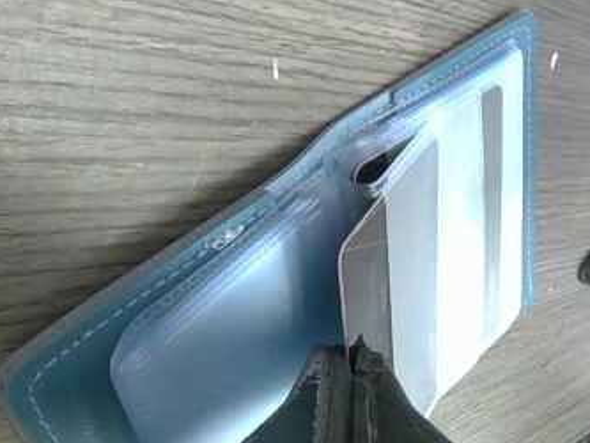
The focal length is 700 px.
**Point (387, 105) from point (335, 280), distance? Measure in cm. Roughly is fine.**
4

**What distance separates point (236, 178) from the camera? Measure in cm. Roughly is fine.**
14

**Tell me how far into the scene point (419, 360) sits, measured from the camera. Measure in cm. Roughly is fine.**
18

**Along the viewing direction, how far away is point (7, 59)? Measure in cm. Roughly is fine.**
10

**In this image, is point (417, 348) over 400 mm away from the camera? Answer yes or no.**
No

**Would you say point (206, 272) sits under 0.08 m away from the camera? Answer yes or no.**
No

